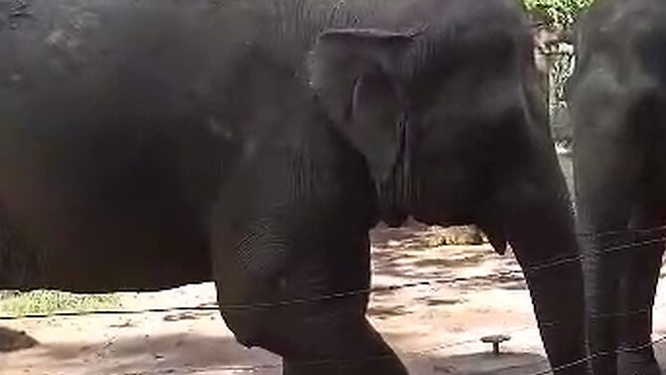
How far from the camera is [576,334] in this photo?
4445 millimetres

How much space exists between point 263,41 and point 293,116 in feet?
0.76

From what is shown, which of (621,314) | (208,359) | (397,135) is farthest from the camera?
(208,359)

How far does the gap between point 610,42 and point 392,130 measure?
53.9 inches

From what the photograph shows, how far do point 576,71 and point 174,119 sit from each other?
1.72m

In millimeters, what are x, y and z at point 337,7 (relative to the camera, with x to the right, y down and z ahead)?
(12, -483, 4611)

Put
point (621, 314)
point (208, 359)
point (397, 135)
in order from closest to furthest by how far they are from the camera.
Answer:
point (397, 135) < point (621, 314) < point (208, 359)

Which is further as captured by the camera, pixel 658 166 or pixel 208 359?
pixel 208 359

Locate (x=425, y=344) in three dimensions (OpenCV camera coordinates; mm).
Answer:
(397, 671, 7327)

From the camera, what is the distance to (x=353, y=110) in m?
4.36

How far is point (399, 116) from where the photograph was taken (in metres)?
4.36

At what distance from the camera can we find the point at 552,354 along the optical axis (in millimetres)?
4455

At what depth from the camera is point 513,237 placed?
441 centimetres

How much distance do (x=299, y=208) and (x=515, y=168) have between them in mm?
561

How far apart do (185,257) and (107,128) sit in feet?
1.31

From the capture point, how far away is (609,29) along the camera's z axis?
5.50m

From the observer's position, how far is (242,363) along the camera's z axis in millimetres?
6879

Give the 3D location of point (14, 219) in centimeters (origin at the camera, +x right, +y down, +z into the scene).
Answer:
(-83, 8, 450)

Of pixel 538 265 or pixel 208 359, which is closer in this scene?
pixel 538 265

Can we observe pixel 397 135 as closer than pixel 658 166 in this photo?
Yes

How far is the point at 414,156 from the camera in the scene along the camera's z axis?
4.38 m

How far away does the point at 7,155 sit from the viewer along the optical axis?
4.44 metres

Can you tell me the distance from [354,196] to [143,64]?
0.64m
